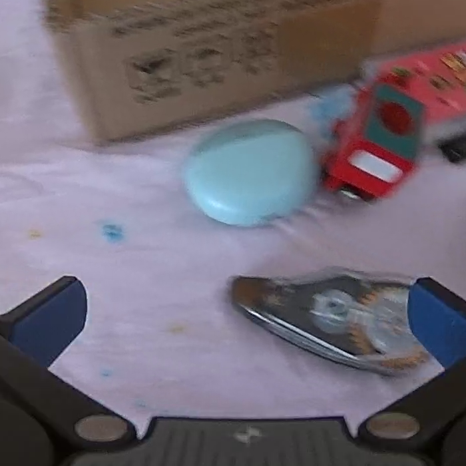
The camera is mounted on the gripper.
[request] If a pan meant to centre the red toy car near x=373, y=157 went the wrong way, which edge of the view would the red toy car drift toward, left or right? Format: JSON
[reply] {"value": "right"}
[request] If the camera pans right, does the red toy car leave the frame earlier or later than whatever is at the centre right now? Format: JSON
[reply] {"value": "later"}
